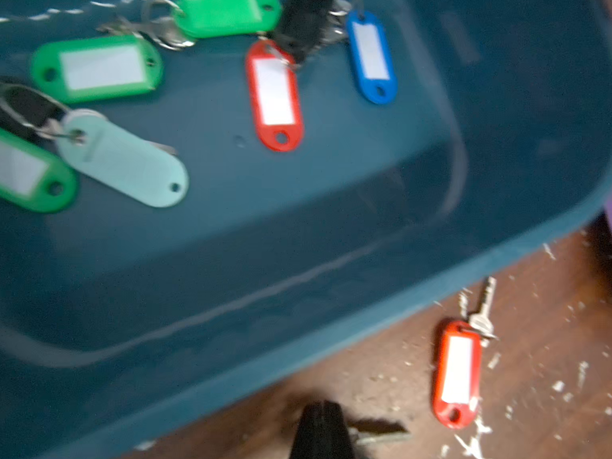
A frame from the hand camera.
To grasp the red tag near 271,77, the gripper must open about 0.9 inches.
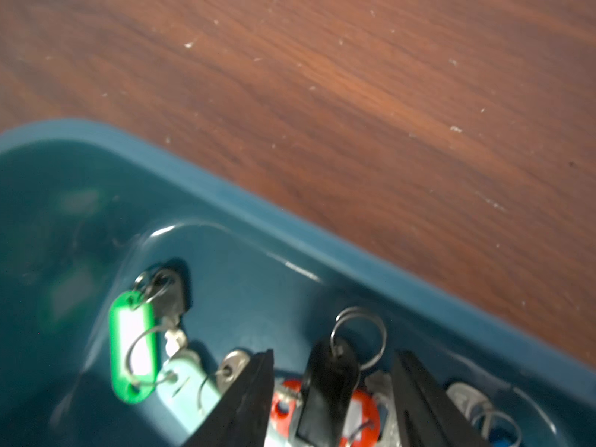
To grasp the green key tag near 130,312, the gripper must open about 0.8 inches.
